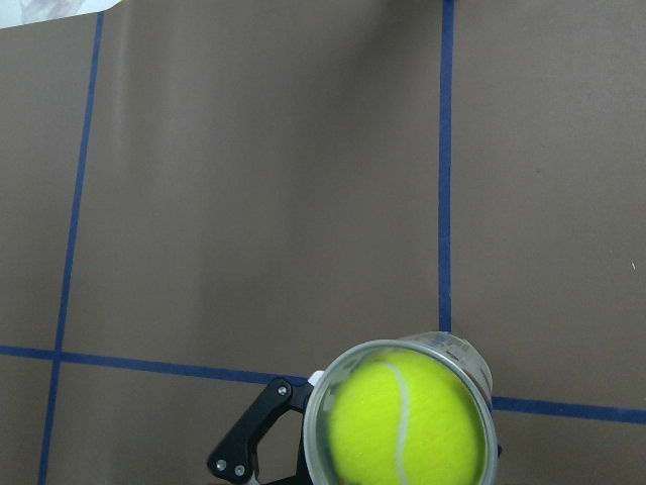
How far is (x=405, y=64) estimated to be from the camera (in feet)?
1.397

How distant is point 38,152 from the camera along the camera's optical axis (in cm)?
54.3

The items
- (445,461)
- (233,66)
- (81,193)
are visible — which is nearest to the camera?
(445,461)

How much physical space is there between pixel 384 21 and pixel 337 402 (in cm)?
36.9

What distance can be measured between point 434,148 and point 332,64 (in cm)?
13.1

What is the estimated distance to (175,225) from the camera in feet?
1.555

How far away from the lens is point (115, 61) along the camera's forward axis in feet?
1.732

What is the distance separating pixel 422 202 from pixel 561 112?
0.435ft

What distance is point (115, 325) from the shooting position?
1.570ft

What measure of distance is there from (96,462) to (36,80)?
0.443 m

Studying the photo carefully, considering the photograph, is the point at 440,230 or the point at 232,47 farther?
the point at 232,47

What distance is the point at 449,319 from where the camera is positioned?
1.256 feet

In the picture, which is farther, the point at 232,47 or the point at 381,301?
the point at 232,47

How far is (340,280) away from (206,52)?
0.933 ft

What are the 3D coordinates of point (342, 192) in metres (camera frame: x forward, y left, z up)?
(0.426, -0.018, 0.044)

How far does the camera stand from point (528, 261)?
0.372 meters

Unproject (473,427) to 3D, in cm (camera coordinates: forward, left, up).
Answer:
(19.0, -6.1, -7.6)

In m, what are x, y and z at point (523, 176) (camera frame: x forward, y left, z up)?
(0.382, -0.164, 0.053)

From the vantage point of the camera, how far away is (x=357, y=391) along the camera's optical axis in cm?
19.1

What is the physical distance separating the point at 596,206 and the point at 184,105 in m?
0.400

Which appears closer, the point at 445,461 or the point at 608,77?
the point at 445,461

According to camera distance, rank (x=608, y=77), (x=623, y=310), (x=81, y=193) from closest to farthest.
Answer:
(x=623, y=310) → (x=608, y=77) → (x=81, y=193)

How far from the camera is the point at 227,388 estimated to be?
1.418 feet
